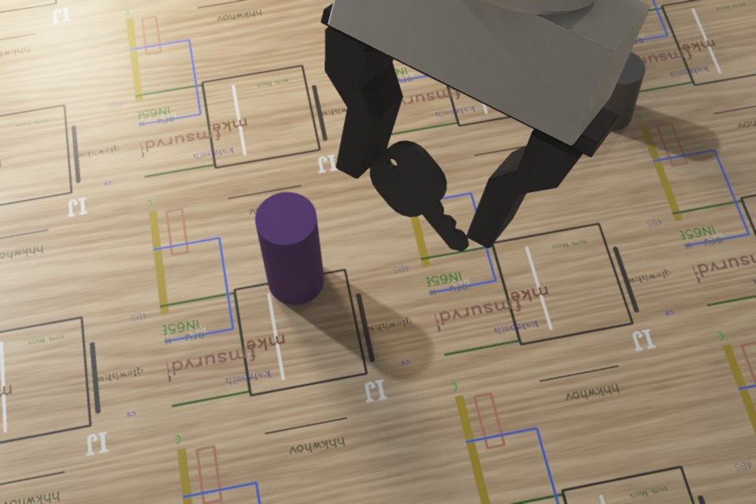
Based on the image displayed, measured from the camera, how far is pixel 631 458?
0.710m

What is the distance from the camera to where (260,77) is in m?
0.856

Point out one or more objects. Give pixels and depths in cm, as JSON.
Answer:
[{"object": "cylinder", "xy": [290, 247], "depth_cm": 70.0}]

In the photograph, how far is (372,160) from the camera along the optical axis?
42.0 centimetres

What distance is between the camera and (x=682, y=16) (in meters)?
0.878

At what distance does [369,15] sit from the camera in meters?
0.369

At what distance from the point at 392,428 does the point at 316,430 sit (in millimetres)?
46

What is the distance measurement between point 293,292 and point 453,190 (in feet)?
0.451

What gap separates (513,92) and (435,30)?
0.031 m

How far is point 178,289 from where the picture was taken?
2.533ft

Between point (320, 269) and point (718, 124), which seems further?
point (718, 124)

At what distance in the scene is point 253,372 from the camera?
74.2 cm

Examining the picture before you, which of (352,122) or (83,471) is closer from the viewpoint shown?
(352,122)

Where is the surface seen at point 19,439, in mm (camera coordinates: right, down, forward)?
(-220, 115, 723)

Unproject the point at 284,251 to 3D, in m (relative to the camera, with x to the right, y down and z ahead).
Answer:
(-0.056, 0.000, 0.703)

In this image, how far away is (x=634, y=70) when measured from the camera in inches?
30.99

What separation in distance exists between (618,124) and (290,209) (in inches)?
10.06
